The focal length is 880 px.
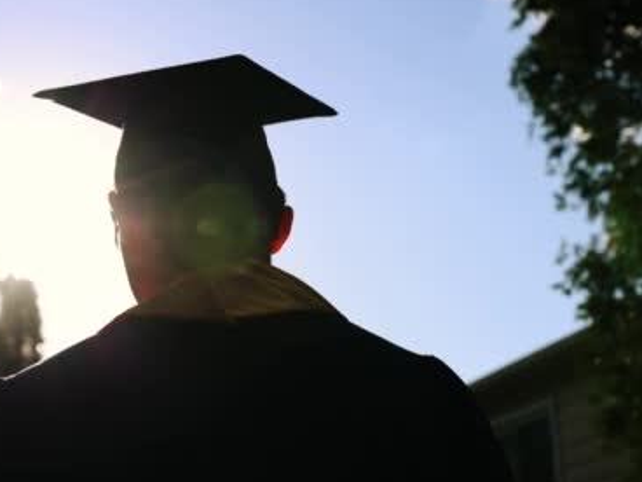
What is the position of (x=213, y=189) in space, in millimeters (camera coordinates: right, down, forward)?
(-276, -133, 2290)

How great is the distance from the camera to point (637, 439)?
890 centimetres

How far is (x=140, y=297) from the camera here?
88.7 inches

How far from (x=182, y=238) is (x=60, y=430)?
53 centimetres

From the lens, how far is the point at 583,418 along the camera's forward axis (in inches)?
536

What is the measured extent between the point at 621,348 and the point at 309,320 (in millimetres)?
7875

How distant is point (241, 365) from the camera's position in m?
1.99

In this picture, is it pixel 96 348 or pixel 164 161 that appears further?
pixel 164 161

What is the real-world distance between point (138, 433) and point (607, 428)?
8.30 metres

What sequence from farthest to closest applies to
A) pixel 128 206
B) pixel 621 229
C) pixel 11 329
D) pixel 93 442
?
pixel 11 329 > pixel 621 229 > pixel 128 206 > pixel 93 442

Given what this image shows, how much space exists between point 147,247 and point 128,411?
17.7 inches

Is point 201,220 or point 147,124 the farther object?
point 147,124

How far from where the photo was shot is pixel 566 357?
14.0 meters

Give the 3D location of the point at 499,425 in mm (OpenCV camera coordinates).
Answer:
(3395, 3497, 16593)

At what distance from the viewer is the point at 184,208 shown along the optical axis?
2179 mm

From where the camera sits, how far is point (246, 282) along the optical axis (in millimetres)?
2164

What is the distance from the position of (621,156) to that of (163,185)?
8364 millimetres

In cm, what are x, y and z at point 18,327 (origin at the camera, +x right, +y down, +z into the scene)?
(-1802, 515, 5347)

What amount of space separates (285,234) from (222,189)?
22cm

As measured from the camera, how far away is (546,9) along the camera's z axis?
1052 cm

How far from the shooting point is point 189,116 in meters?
2.86

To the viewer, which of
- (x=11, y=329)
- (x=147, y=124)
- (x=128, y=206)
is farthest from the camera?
(x=11, y=329)

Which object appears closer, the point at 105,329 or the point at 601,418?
the point at 105,329
